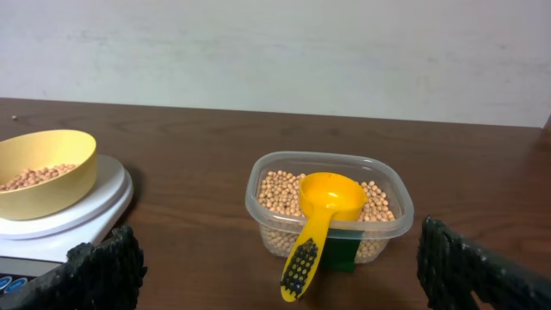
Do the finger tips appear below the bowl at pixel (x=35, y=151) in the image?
yes
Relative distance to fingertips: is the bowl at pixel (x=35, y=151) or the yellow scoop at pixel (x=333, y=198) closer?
the yellow scoop
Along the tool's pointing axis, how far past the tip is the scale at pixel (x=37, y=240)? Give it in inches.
5.4 inches
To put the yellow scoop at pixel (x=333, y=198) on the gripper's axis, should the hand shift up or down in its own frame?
down
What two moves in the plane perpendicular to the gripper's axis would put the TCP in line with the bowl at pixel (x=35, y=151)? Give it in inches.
left 11.1 inches, down 2.4 inches
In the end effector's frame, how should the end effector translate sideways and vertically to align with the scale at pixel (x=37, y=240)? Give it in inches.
left 9.1 inches, down 4.7 inches
